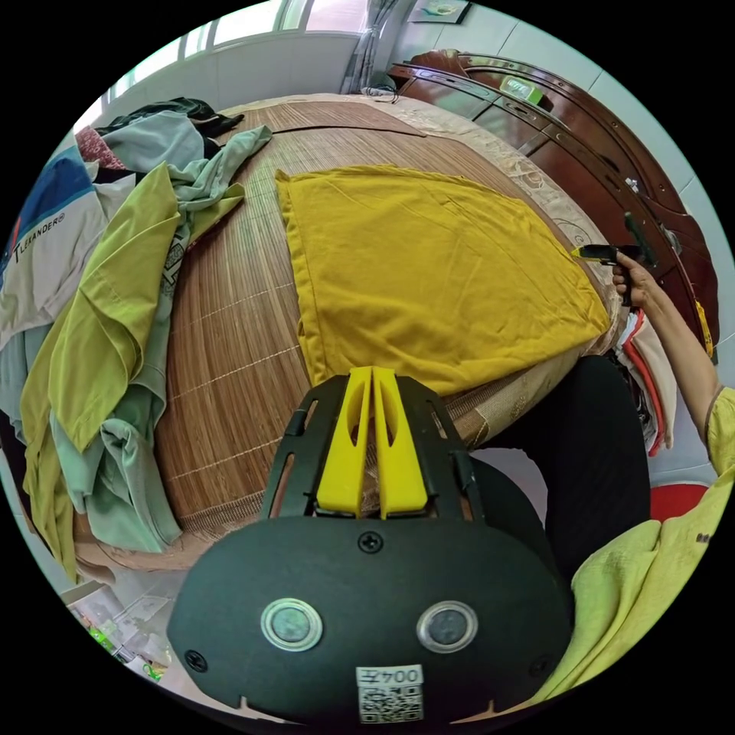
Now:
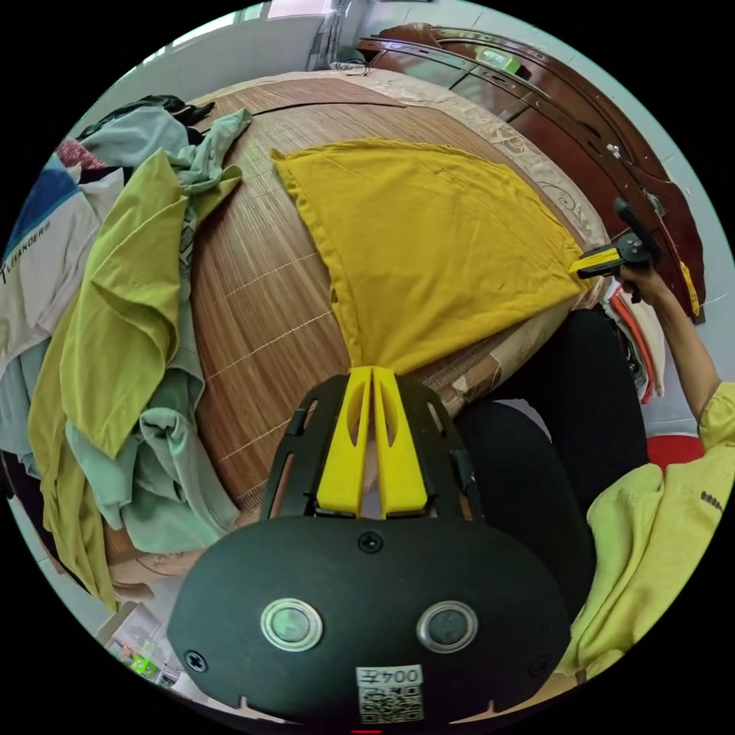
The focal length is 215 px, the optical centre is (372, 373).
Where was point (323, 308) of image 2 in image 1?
[288, 343]
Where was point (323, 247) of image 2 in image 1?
[299, 276]
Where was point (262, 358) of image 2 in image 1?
[221, 388]
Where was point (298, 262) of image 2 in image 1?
[274, 290]
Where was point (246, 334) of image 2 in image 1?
[211, 359]
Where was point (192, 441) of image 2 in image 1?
[142, 456]
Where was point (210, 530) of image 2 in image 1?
[153, 540]
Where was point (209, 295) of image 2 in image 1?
[187, 315]
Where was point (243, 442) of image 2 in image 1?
[192, 467]
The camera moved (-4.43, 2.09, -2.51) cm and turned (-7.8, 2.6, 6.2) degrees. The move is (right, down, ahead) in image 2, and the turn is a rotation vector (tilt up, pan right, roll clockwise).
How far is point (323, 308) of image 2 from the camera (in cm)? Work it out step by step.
Same point in image 1: (288, 343)
Lens distortion: small
Without the rotation = (288, 343) rotated by (7.8, -2.6, -6.2) degrees = (270, 322)
Disparity in x = 270 - 323 = -53 px
Pixels from centre = 270 - 372 = -102 px
Depth = (focal length · move right - pixels from centre · move ahead) / disparity = (215 · (-4.43) - (-102) · (-2.51)) / (-53) = (-952.45 - 256.02) / (-53) = -1208.47 / (-53) = 22.8 cm
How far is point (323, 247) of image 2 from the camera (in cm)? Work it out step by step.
Same point in image 1: (299, 276)
Lens distortion: too large to triangulate
Depth ≈ 21.6 cm
